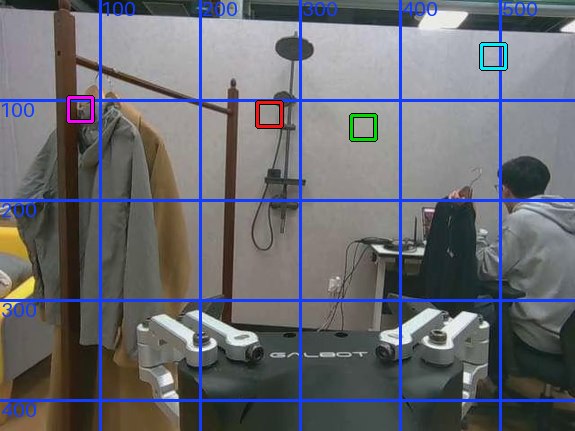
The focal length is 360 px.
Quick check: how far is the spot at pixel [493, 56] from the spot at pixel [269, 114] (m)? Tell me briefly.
Approximately 1.57 m.
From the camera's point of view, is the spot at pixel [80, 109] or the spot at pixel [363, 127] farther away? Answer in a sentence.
The spot at pixel [363, 127] is more distant.
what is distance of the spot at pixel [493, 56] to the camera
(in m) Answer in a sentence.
It's about 2.36 m away.
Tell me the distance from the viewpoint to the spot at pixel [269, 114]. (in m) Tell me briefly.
Roughly 2.46 m from the viewpoint.
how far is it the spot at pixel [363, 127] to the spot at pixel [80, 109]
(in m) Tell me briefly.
About 1.86 m.
